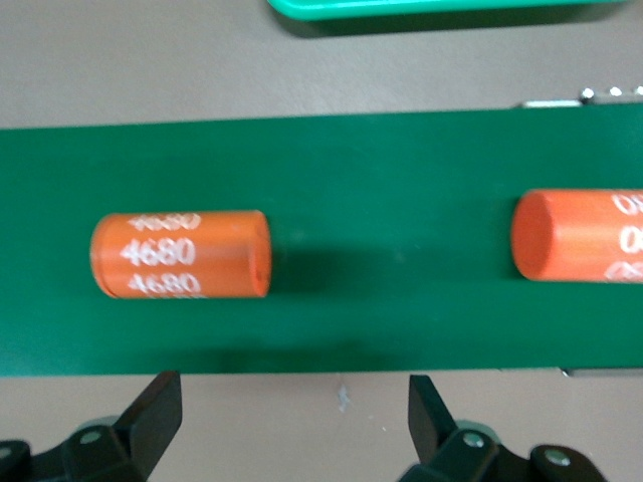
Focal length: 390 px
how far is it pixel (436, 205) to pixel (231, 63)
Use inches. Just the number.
7.0
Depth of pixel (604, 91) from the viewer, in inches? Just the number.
10.6
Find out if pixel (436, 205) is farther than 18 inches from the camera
no
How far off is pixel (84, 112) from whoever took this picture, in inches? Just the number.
11.2
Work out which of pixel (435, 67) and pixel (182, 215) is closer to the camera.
pixel (182, 215)
